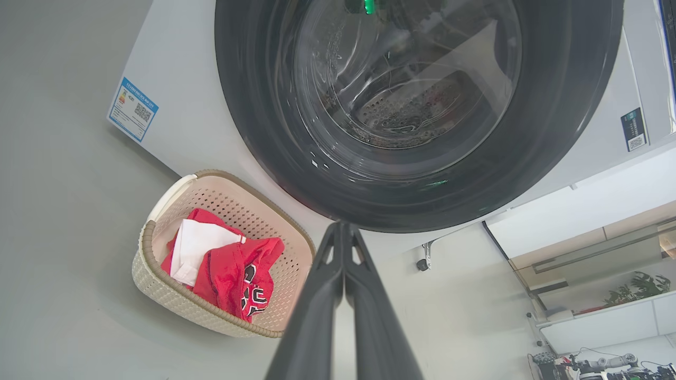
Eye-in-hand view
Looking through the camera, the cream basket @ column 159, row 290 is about 348 mm away.
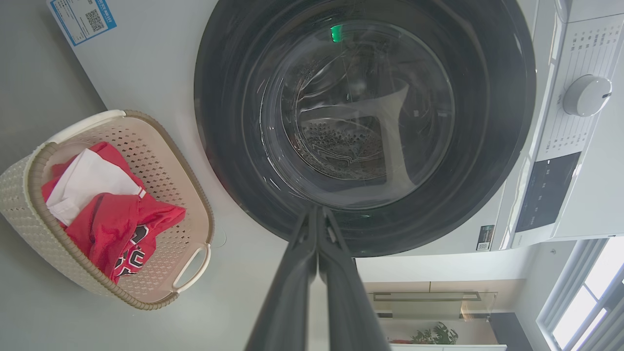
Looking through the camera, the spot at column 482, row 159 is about 337 mm away.
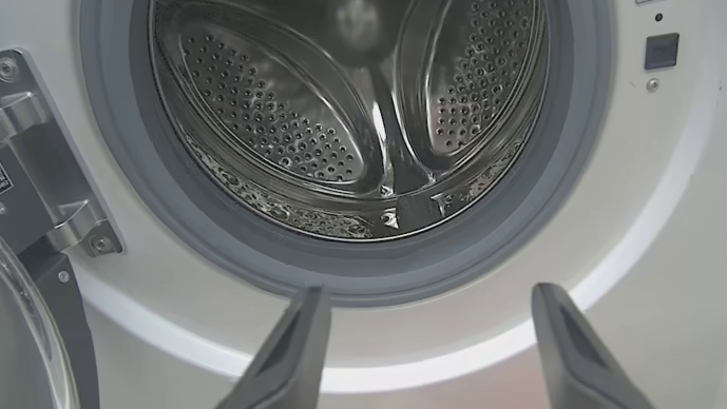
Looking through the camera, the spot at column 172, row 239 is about 387 mm away.
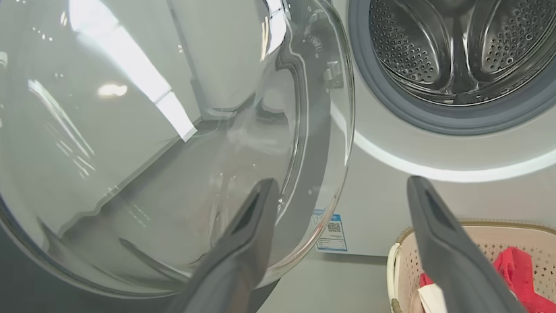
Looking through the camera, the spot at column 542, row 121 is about 421 mm away.
